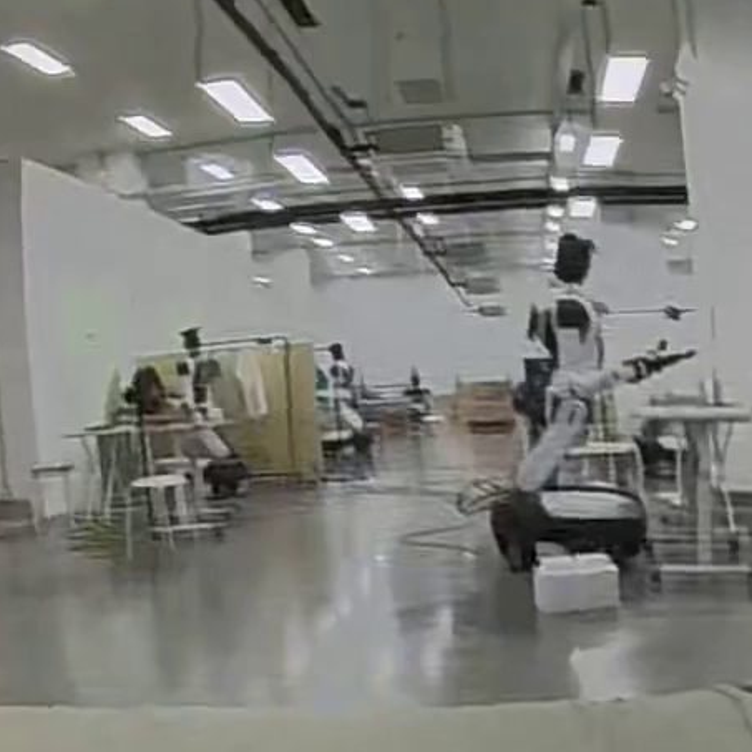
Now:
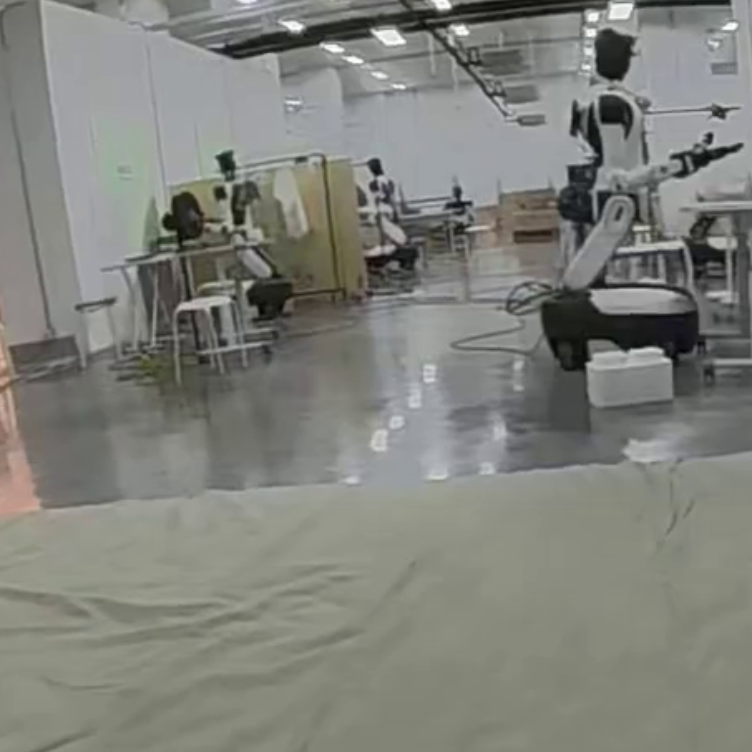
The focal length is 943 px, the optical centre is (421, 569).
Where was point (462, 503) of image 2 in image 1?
[399, 739]
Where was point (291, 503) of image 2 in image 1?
[225, 728]
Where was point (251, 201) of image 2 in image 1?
[213, 379]
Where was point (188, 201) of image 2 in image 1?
[150, 376]
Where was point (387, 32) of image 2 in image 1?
[357, 218]
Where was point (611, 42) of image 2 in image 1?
[572, 246]
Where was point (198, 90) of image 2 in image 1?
[169, 264]
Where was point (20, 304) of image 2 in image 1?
out of view
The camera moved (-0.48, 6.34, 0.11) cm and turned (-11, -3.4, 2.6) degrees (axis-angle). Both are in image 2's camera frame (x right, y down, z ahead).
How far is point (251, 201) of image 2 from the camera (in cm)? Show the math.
Match in image 1: (213, 379)
Lens distortion: too large to triangulate
Depth by eye ≈ 693.4 cm
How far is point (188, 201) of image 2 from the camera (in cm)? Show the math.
Match in image 1: (150, 376)
Lens distortion: too large to triangulate
Depth by eye ≈ 631.2 cm
